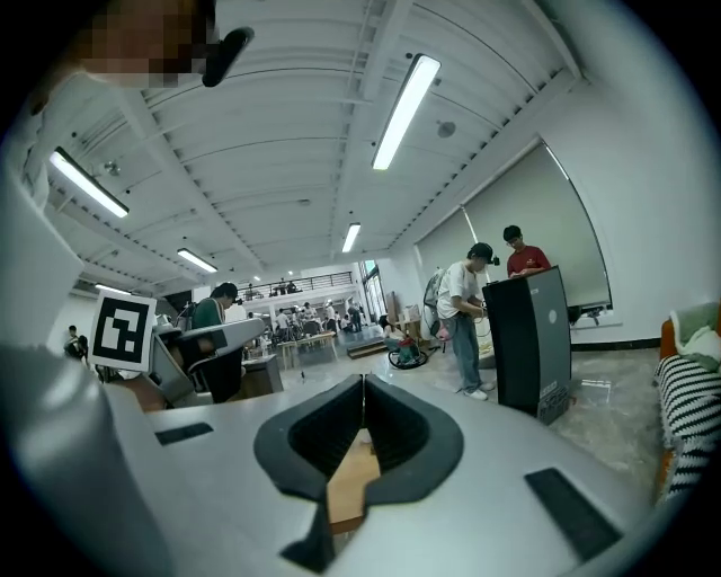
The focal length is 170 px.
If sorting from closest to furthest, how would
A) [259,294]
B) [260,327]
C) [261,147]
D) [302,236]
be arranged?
[260,327]
[261,147]
[302,236]
[259,294]

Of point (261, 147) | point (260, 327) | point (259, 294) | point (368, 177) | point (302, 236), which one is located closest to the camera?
point (260, 327)

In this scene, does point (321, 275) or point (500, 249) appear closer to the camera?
point (500, 249)

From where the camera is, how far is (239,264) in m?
3.505

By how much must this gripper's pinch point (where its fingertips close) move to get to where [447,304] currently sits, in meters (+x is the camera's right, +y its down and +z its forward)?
(0.761, 0.098, 1.339)

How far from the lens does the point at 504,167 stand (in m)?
1.632

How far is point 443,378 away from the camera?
1943mm

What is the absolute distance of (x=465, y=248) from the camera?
2.808 meters

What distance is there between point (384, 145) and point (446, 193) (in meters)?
1.888

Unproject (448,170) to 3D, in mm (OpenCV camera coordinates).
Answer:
(1305, -1827, 2162)

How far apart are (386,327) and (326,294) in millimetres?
2051

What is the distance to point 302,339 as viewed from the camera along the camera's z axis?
3.572m

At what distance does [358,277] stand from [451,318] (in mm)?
3861

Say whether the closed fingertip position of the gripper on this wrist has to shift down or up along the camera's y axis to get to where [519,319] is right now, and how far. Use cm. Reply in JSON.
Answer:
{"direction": "down", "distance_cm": 13.2}

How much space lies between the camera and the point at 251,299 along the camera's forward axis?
14.226 feet

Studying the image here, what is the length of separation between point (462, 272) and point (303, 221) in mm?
2624

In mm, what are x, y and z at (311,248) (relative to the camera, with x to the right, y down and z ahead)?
(-1277, -955, 3900)

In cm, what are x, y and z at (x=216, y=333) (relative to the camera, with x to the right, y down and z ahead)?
(-15.5, 4.7, 14.1)

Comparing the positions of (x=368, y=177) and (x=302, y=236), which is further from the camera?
(x=302, y=236)

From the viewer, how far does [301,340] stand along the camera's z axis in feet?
11.527

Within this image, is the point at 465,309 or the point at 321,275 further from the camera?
the point at 321,275

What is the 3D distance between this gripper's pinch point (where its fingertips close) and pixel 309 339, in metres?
3.826

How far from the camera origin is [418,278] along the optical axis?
407.4cm

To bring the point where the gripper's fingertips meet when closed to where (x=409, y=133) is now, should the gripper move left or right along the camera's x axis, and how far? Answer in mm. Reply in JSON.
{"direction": "right", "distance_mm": 513}

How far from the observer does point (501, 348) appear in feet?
2.699

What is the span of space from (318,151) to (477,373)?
283.0 cm

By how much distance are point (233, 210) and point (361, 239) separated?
8.917 ft
